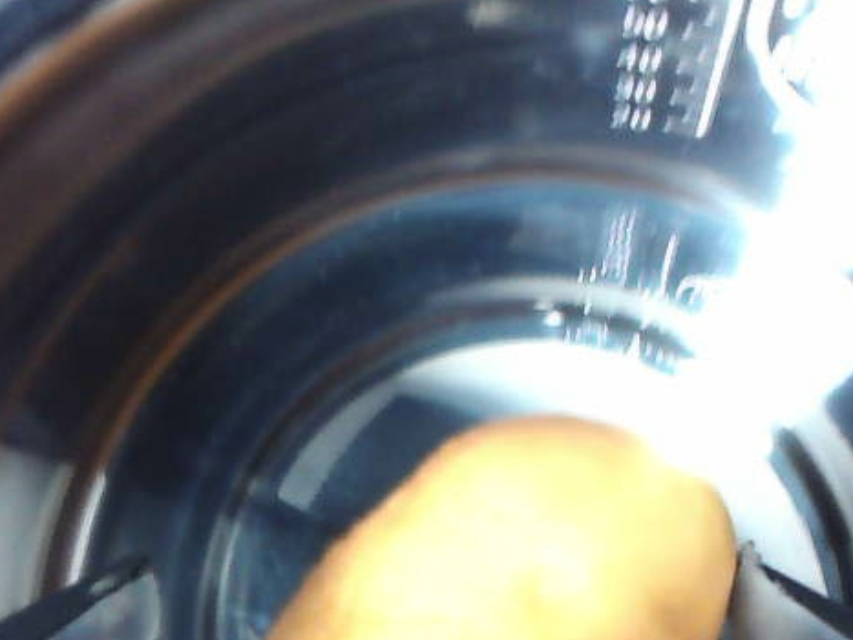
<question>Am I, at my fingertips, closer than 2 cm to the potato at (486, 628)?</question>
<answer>no</answer>
